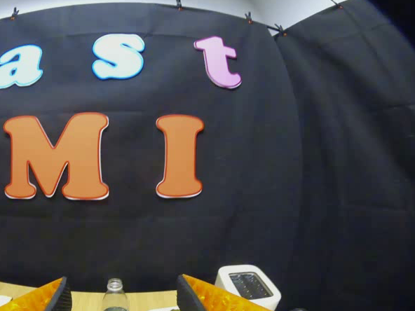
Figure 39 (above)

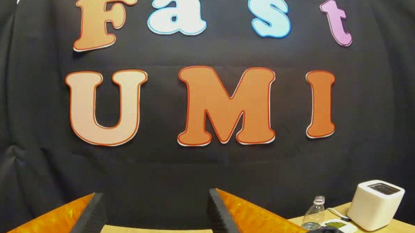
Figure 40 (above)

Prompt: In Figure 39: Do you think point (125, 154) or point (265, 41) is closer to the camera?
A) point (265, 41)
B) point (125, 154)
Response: B

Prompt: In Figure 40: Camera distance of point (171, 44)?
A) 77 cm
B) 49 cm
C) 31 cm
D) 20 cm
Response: A

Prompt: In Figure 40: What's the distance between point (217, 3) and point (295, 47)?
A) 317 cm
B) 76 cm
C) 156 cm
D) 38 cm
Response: D

